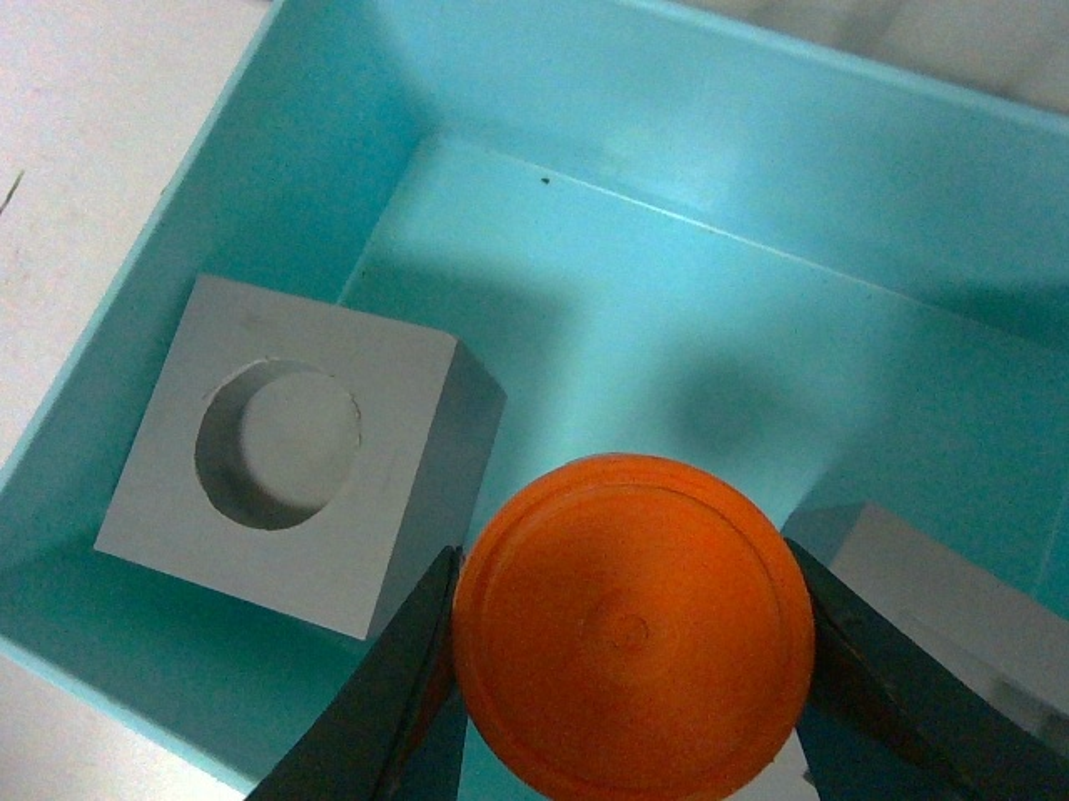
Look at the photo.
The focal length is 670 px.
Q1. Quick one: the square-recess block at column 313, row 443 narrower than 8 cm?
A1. No.

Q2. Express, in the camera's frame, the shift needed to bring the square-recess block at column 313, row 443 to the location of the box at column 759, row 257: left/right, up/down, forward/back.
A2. Right 16.3 cm; up 7.4 cm; forward 7.2 cm.

